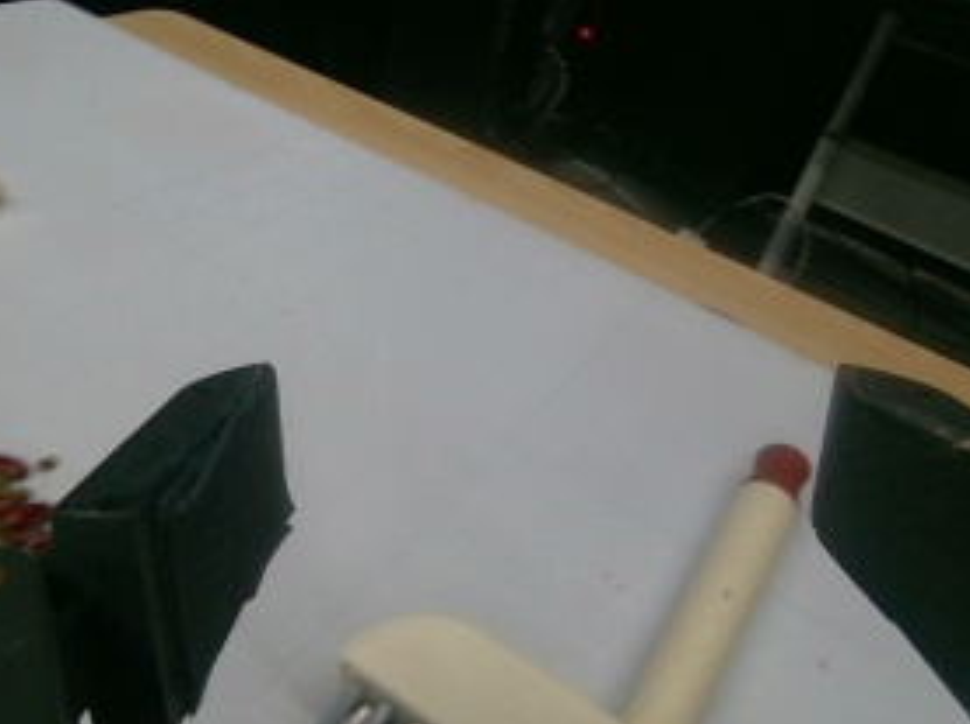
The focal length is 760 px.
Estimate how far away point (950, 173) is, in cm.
140.1
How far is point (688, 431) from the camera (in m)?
0.326
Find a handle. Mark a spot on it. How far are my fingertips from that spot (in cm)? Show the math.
Where the fingertips would meet: pixel (549, 432), depth ≈ 11.2 cm
Handle: pixel (688, 659), depth ≈ 24.3 cm
Forward = object depth - fingertip depth = 24.3 - 11.2 = 13.1 cm
Right of the fingertips ≈ 5.5 cm
Down from the fingertips ≈ 8.1 cm
Total distance = √(forward² + right² + down²) = √(13.1² + 5.5² + 8.1²) = 16.4 cm
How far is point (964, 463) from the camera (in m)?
0.075
